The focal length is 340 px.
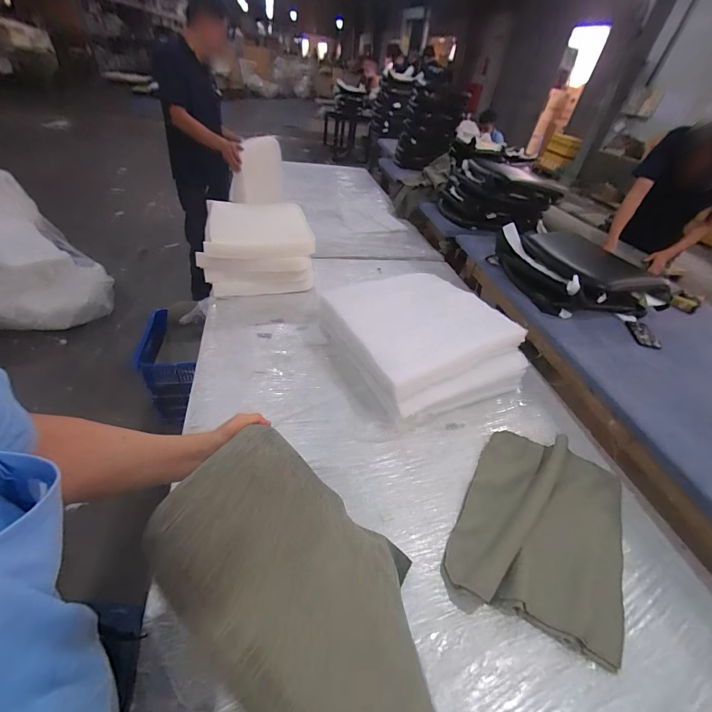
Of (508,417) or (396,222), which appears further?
(396,222)

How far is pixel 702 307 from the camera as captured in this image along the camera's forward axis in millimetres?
1420

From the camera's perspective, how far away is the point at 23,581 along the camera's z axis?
0.718 feet

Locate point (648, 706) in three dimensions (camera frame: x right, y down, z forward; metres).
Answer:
(0.496, 0.593, 0.572)

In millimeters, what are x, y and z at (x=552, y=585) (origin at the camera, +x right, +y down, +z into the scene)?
(411, 480, 706)

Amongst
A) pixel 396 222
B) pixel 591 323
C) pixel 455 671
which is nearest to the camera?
pixel 455 671

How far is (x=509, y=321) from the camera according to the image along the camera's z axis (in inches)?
44.64

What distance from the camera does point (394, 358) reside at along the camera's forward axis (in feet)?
3.19

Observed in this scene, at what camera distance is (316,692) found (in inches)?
11.47

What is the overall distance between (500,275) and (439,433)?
2.939ft

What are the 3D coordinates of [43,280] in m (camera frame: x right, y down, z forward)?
(-1.646, -0.395, 1.778)

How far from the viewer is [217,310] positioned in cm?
132.5

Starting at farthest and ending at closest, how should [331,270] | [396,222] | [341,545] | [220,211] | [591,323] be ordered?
[396,222]
[331,270]
[220,211]
[591,323]
[341,545]

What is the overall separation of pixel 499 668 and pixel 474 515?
0.27m

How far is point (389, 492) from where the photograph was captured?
2.723ft

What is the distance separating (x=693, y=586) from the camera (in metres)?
0.73

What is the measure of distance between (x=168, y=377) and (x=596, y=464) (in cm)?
157.7

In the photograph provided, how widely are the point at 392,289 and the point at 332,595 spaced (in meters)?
1.02

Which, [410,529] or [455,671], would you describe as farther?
[410,529]

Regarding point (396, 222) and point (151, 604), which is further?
point (396, 222)

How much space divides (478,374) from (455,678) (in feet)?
2.31

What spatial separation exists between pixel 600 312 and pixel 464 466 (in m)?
0.94

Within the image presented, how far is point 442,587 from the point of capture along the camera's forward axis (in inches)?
27.11
